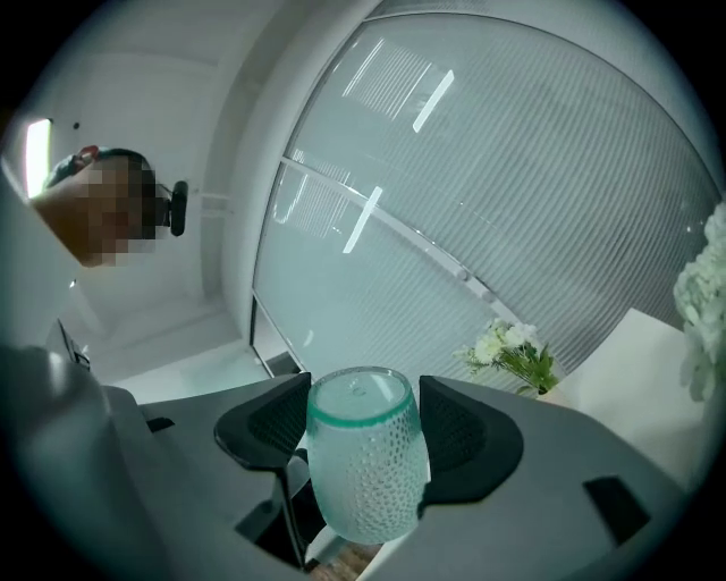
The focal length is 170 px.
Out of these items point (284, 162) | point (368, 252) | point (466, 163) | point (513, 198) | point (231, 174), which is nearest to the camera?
point (513, 198)

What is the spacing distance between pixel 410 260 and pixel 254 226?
4.003 ft

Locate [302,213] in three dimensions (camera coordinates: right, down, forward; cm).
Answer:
(-33.2, -41.2, 84.3)

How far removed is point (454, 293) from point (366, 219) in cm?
41.5

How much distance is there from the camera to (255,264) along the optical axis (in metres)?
1.255

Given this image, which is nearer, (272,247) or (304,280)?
(304,280)

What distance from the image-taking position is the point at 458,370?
53.3 centimetres

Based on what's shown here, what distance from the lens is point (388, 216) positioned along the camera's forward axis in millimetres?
571

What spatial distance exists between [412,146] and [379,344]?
76.4 cm

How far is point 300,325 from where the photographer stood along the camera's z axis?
3.374 ft

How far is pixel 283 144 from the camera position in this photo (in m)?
0.815

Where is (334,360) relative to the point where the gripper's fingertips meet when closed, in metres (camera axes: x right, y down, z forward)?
(-0.161, 0.328, 0.794)

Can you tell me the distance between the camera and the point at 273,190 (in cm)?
95.7

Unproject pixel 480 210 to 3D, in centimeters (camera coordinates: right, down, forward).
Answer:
(33.2, -23.1, 41.2)

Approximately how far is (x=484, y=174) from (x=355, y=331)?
2.493 feet

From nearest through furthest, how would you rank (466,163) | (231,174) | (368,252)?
(466,163)
(368,252)
(231,174)

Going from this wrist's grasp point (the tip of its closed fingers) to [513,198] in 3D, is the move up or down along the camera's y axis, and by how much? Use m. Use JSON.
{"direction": "up", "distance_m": 0.308}

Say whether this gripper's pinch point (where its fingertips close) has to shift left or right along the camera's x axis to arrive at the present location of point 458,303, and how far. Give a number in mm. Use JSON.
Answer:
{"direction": "right", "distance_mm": 304}

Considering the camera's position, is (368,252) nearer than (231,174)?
Yes

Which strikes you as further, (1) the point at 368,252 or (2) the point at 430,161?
(1) the point at 368,252

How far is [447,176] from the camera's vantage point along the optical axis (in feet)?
1.449

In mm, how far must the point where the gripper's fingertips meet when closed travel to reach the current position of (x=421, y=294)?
506

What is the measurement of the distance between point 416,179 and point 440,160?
0.099 m

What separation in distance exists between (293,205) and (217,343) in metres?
1.939

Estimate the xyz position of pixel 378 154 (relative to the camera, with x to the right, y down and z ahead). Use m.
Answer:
(0.052, -0.519, 0.553)

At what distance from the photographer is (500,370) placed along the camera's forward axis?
44.7cm

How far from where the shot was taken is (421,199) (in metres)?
0.507
